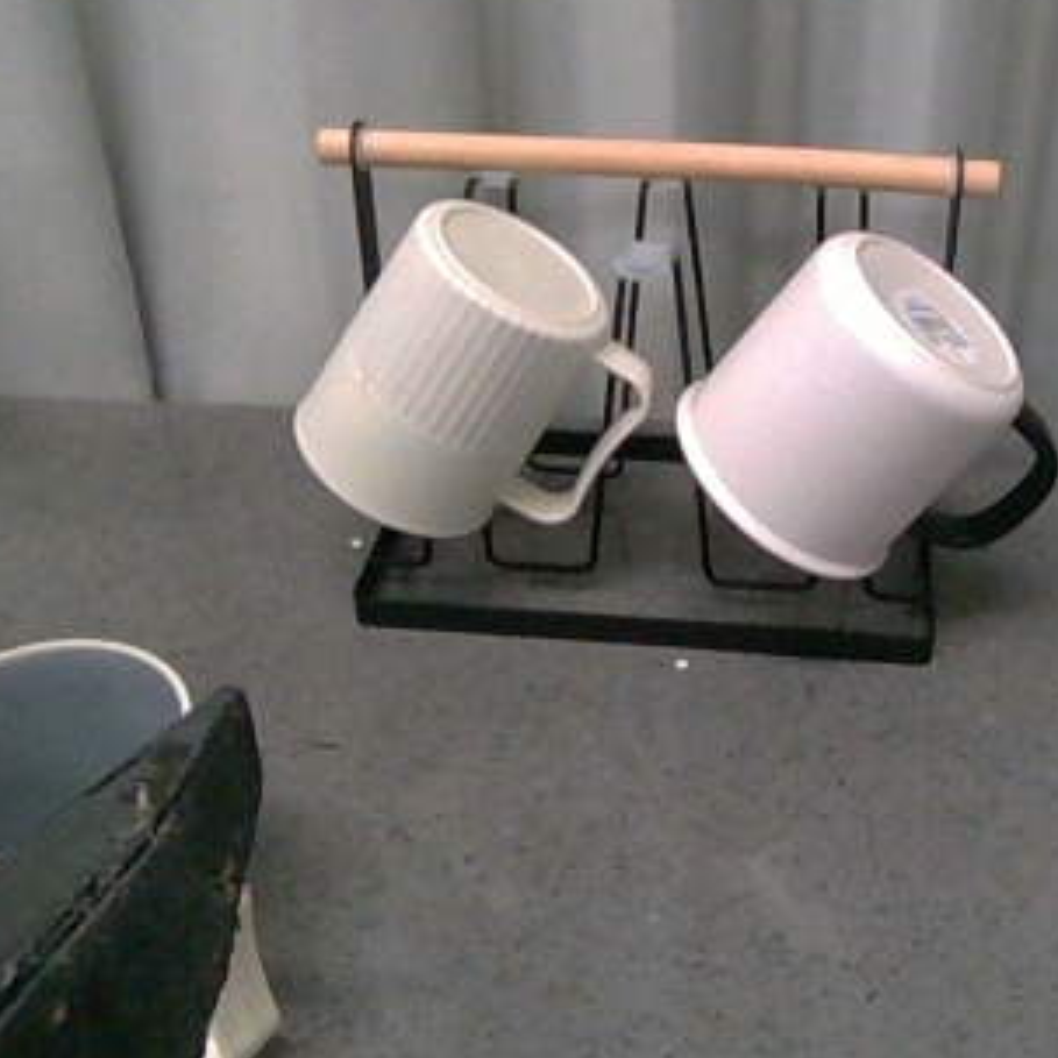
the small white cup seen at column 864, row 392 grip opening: 11.4 centimetres
